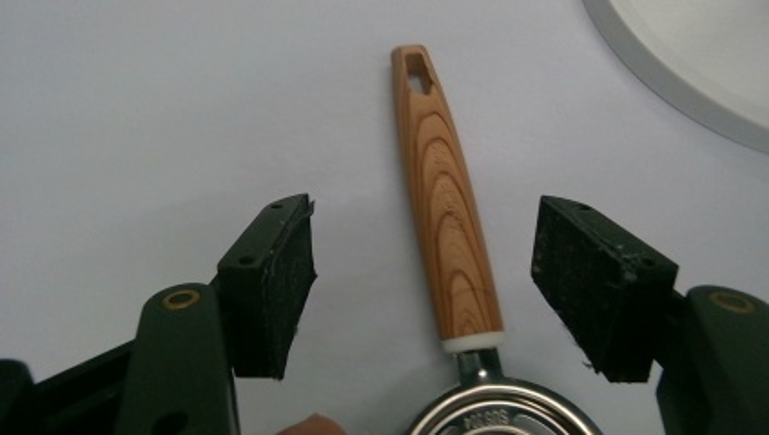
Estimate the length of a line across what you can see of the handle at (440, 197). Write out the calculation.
Real size ≈ 2.1 cm
Endpoints: (411, 205), (470, 191)
Size in the image = sqrt((470 - 411)^2 + (205 - 191)^2) = 61 px
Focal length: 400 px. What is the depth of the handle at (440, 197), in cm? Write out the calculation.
Distance from the camera = focal length * real size / size in the image = 400 * 2.1 / 61 = 13.8 cm
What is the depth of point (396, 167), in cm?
16.0
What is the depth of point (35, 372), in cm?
13.4
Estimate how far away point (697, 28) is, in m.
0.177
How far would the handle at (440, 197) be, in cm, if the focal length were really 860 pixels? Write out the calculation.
Distance from the camera = focal length * real size / size in the image = 860 * 2.1 / 61 = 29.6 cm
